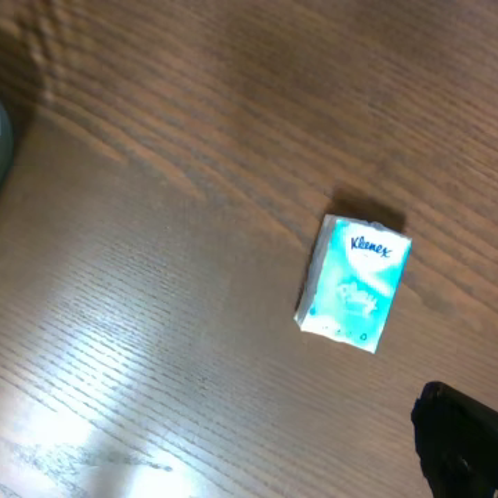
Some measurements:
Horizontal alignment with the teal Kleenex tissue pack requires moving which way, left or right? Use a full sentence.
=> To reach the teal Kleenex tissue pack, the hand has to go right.
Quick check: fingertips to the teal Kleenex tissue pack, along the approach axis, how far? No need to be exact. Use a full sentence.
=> The approach-axis offset between the TCP and the teal Kleenex tissue pack is 17 centimeters.
